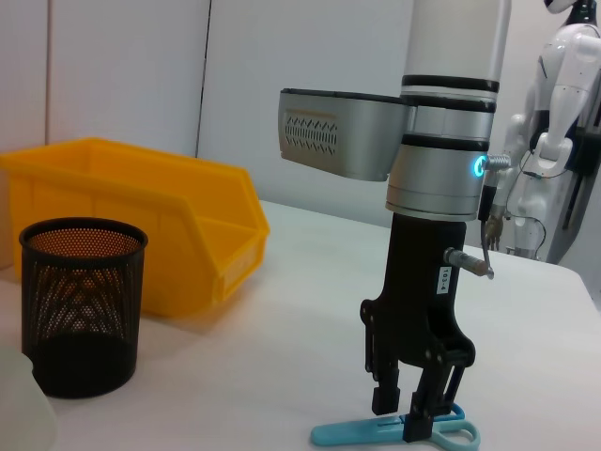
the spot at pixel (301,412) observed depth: 0.4 m
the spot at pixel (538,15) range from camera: 2.4 m
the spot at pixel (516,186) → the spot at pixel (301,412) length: 1.8 m
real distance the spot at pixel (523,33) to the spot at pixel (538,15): 0.1 m
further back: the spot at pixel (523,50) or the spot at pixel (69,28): The spot at pixel (523,50)
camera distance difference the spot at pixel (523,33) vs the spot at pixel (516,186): 0.5 m
